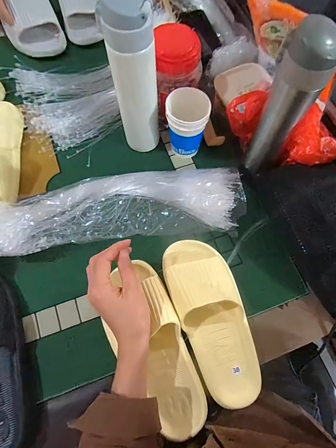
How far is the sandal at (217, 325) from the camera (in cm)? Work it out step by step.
Edge pixels: (184, 240), (246, 407)
Physical size ≈ 25.3 cm
Apparent size = √((246 - 184)² + (407 - 240)²) = 178 px
Focal length ≈ 250 px
Distance from the camera = focal length × physical size / apparent size = 250 × 25.3 / 178 = 35.5 cm
